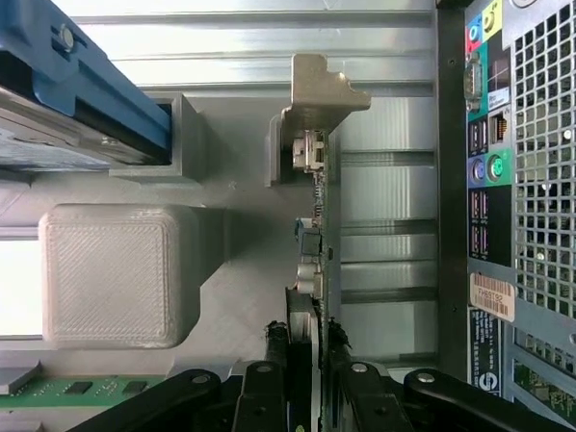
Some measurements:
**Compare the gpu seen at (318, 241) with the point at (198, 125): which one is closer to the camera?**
The gpu seen at (318, 241)

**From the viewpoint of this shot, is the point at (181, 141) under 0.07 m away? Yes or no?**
No

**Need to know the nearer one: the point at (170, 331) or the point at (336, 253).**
The point at (170, 331)

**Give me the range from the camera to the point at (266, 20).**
0.217 m

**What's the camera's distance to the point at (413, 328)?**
0.221 m

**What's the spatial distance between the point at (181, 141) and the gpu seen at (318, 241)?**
0.078 m

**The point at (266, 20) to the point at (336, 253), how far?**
0.138 m

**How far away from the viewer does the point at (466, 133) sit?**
0.201 m

